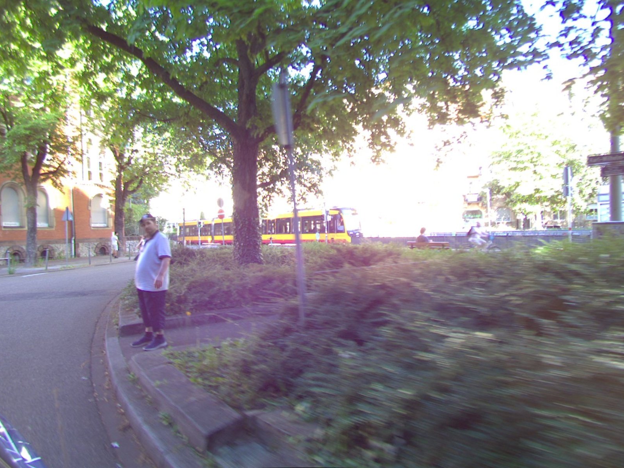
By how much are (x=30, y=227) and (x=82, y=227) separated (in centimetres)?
750

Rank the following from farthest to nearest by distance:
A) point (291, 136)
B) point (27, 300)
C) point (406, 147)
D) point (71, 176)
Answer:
point (71, 176) > point (27, 300) > point (406, 147) > point (291, 136)

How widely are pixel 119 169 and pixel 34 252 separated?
24.8 ft

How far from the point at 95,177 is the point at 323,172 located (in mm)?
19172

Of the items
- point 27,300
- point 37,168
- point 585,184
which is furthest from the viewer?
point 585,184

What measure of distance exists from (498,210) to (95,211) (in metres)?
47.0

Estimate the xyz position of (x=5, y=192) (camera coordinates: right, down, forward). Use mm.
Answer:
(-17802, -2371, 22457)

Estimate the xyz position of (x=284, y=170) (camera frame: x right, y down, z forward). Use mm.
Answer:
(-1388, -3111, 19611)

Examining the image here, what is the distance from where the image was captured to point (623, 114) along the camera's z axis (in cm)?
671

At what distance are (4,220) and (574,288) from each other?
91.2ft

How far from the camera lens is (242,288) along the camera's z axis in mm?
6539

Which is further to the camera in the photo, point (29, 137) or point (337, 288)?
point (29, 137)

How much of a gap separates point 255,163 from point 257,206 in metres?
1.07

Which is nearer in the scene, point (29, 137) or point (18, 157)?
point (18, 157)

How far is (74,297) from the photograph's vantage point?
10041 mm

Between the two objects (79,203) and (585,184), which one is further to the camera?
(585,184)

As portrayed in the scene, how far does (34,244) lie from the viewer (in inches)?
794

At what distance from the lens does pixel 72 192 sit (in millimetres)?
26794

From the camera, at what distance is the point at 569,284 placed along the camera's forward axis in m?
2.69

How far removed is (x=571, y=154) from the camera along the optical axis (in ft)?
119

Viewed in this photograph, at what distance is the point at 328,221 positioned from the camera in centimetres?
3200

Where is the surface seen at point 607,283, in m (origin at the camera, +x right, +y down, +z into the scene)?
(2.07, 0.34, 2.73)

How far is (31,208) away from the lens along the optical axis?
19914 millimetres
